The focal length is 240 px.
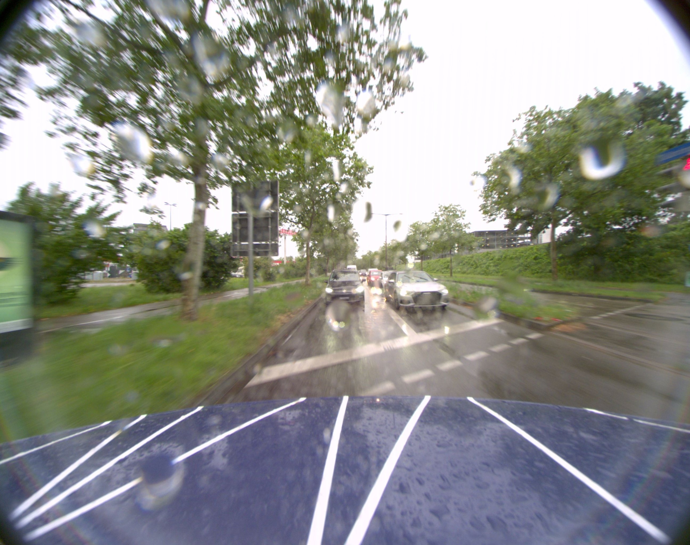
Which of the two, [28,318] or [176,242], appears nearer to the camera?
[28,318]

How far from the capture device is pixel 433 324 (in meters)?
7.27

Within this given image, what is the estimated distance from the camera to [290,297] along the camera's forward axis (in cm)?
1245

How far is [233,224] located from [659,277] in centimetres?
3222

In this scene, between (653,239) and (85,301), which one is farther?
(653,239)

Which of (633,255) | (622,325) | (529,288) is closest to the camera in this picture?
(622,325)

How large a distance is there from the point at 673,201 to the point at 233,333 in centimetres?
840

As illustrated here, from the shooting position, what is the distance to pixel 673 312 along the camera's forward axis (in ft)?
30.5

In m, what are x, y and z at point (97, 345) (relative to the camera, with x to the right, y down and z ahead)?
(-4.37, 1.24, 4.26)

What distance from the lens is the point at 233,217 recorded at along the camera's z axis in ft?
30.9

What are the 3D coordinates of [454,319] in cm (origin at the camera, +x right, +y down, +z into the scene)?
(344, 142, 776)

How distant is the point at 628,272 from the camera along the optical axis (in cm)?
2273

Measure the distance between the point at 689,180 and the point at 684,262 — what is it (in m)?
26.8

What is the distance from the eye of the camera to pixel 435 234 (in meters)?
38.6

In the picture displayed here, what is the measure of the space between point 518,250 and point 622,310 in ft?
143

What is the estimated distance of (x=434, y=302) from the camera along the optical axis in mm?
8270

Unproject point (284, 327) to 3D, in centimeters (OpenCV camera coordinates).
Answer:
(-174, 146, 678)

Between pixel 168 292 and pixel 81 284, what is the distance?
4.30m

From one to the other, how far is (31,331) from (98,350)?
1.28 meters

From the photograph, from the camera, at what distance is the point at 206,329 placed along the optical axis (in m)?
5.45

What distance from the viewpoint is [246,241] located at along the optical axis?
30.8ft

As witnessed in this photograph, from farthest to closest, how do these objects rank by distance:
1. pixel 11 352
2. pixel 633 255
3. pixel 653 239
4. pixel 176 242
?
pixel 653 239 → pixel 633 255 → pixel 176 242 → pixel 11 352

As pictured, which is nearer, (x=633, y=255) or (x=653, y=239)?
(x=633, y=255)
